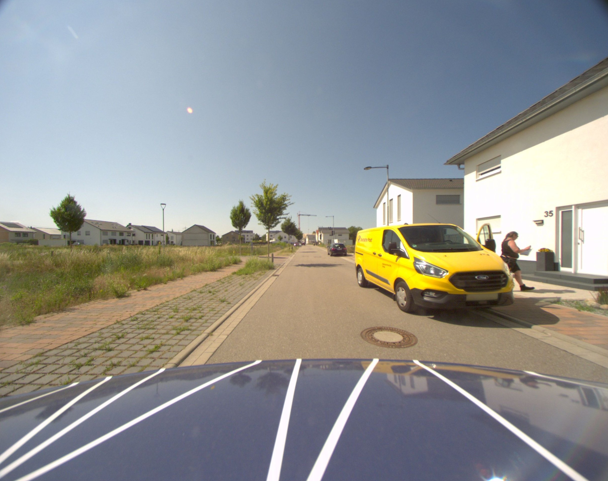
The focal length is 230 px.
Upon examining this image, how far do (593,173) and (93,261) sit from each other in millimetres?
23960

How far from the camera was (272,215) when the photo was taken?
1615 centimetres

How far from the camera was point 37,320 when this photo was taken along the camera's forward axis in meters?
4.54

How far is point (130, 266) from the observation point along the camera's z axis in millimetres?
10263

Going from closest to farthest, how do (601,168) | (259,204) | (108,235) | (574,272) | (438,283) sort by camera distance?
(438,283) → (601,168) → (574,272) → (259,204) → (108,235)

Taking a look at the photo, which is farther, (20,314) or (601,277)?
(601,277)

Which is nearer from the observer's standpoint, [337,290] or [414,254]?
[414,254]

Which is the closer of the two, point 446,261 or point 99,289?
point 446,261

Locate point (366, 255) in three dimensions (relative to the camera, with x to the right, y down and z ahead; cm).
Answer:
(192, 46, 706)

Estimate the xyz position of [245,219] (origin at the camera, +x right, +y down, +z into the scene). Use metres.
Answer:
(-6.12, -2.21, 23.86)

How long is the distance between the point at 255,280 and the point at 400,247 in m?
6.86

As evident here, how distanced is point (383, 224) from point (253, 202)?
1496cm

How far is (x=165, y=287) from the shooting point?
8148 millimetres

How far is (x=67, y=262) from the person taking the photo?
13248 mm

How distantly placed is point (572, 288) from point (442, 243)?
410cm

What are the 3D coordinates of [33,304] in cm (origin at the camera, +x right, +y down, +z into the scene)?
(-657, 155, 535)

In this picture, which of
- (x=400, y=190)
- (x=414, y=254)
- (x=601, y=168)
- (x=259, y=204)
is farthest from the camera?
(x=400, y=190)

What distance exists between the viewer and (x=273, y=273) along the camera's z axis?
508 inches

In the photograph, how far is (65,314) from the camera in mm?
5097

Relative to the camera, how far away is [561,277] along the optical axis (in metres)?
7.64

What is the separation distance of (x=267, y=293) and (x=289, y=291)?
79 cm

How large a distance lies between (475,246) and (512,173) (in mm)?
7299

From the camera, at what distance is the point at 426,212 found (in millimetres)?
17912
